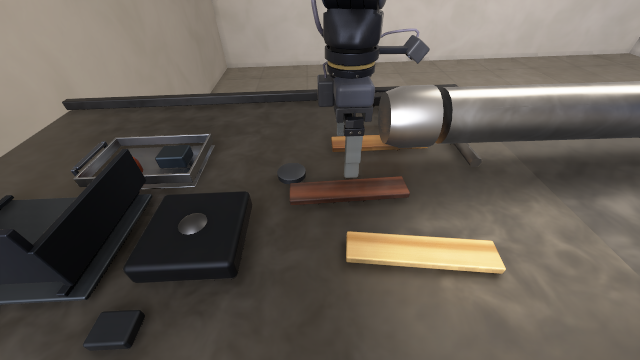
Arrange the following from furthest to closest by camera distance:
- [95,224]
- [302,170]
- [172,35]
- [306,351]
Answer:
1. [172,35]
2. [302,170]
3. [95,224]
4. [306,351]

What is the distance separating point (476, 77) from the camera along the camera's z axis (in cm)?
304.9

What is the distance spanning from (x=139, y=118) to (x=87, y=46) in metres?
0.97

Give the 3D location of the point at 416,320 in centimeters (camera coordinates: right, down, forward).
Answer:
(11.9, 17.4, 32.9)

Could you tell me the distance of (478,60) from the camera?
138.07 inches

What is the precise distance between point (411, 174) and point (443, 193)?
73 millimetres

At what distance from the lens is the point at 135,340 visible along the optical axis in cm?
31.9

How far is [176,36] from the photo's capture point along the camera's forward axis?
2.20 meters

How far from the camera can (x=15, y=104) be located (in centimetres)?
98.6

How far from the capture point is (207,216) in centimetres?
39.2

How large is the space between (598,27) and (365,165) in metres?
4.83

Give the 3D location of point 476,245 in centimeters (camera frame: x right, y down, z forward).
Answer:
(23.2, 9.7, 39.5)

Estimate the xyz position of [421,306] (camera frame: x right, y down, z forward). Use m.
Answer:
(0.130, 0.163, 0.342)

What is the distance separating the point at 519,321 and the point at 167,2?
2.76m

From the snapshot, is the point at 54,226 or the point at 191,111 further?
the point at 191,111

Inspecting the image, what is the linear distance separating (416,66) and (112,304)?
374.4 centimetres

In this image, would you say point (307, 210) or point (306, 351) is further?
point (307, 210)

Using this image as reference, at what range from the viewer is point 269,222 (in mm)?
455

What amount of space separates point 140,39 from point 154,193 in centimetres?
175.3

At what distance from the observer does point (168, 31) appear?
2.08 meters

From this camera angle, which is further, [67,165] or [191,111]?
[191,111]

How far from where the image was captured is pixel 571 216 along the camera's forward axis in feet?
1.48

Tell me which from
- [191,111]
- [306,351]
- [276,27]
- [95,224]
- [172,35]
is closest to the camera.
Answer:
[306,351]
